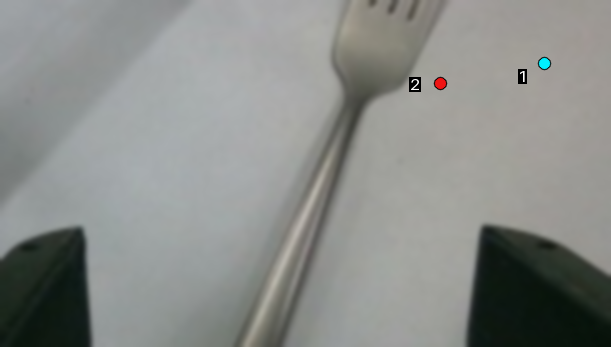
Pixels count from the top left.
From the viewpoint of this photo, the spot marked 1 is 0.19 metres away.
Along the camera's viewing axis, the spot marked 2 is 0.18 metres out.
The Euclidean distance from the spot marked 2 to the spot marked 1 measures 0.03 metres.
